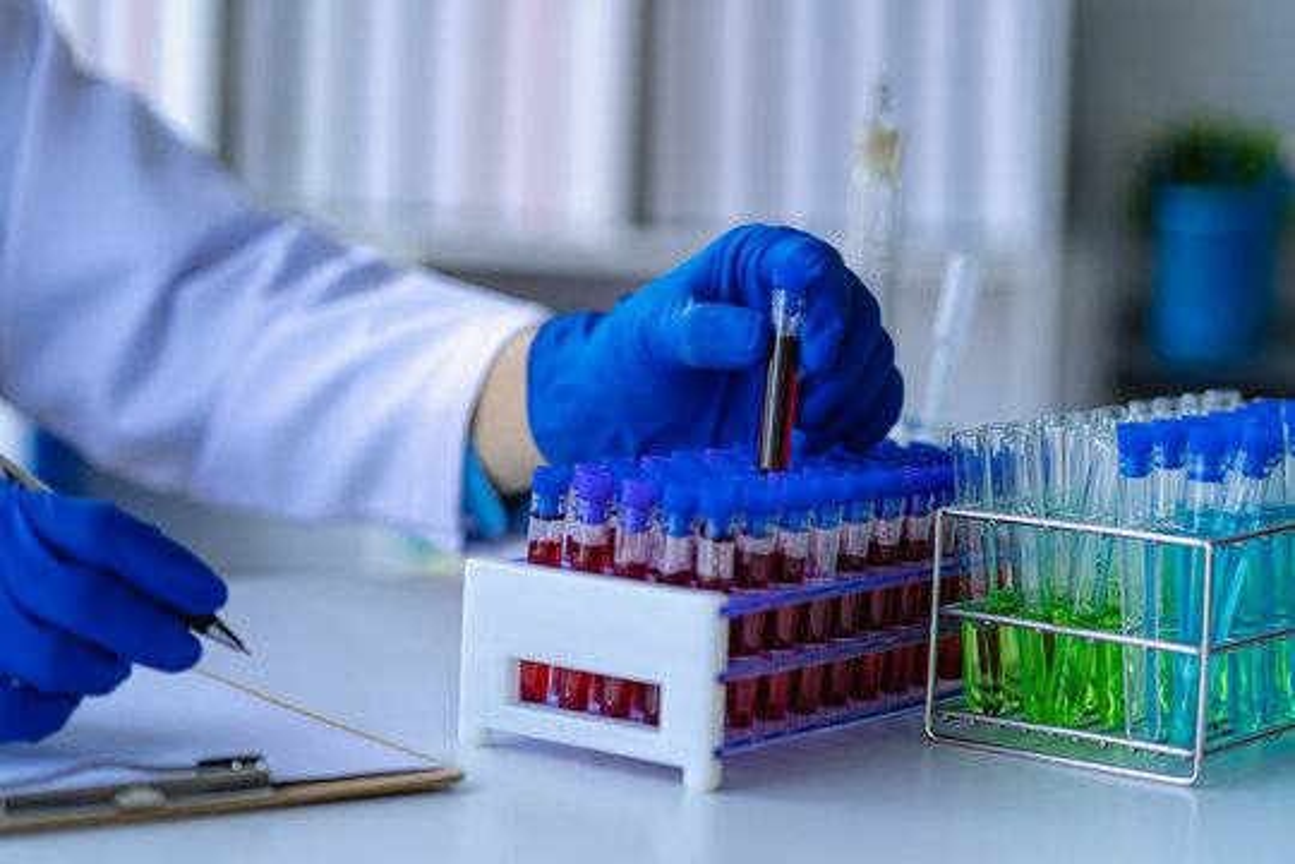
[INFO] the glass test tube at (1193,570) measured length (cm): 10.5
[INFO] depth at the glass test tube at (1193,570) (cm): 81.3
